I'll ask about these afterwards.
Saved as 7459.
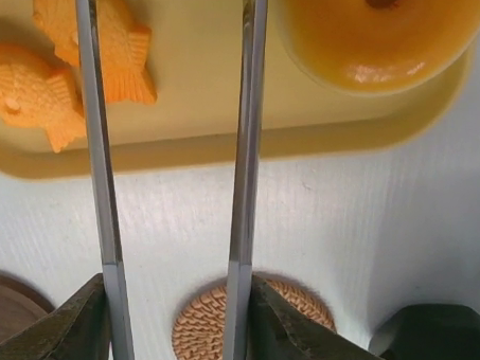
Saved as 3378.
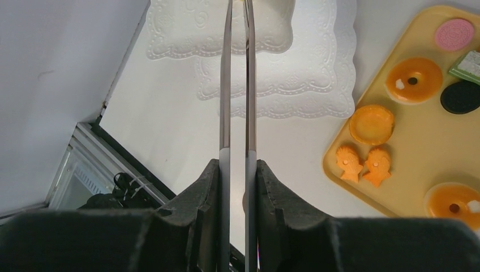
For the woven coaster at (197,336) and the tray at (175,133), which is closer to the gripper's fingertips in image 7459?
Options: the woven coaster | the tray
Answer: the tray
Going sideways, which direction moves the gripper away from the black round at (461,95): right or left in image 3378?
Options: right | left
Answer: left
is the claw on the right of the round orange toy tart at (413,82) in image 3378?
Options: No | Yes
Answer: No
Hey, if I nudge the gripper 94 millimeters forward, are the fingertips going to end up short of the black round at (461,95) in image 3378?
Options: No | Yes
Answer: Yes
